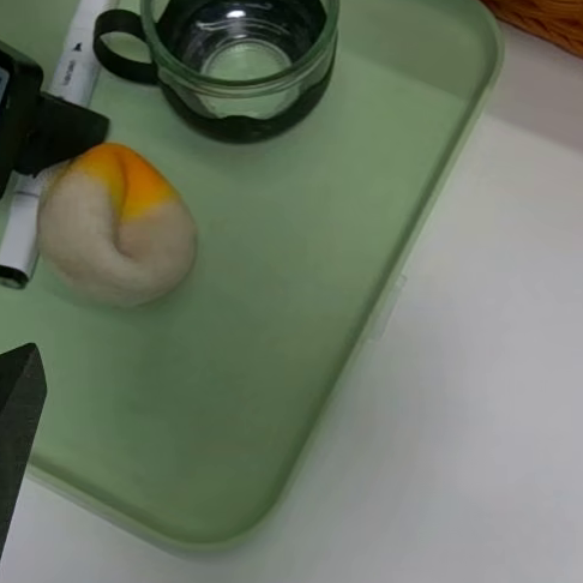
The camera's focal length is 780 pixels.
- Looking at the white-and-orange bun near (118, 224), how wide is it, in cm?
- 5.7 cm
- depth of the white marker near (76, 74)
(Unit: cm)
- 33.7 cm
